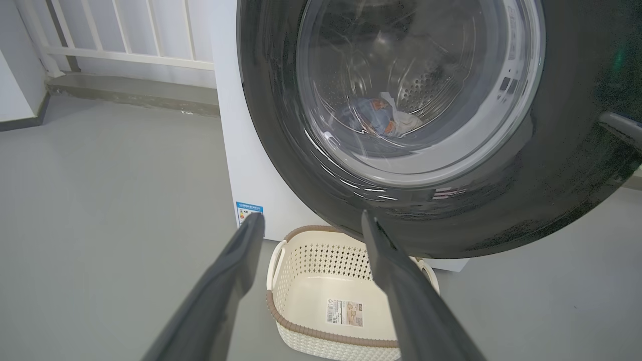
For the spot at pixel (571, 285) versus the spot at pixel (145, 54), closer to the camera is the spot at pixel (571, 285).
With the spot at pixel (341, 173) set to zero depth, the spot at pixel (103, 199) sits at 248 millimetres.
The distance between the lens and the spot at pixel (270, 120) is 413 millimetres.
From the spot at pixel (130, 140) to the spot at pixel (78, 120) it is 402 millimetres.
The distance between the lens and the spot at pixel (78, 120) is 1103 millimetres.
The spot at pixel (145, 54) lies at a distance from the spot at pixel (341, 173) of about 1274 millimetres.
The distance of the spot at pixel (571, 285) from the spot at pixel (270, 120) is about 867 millimetres.
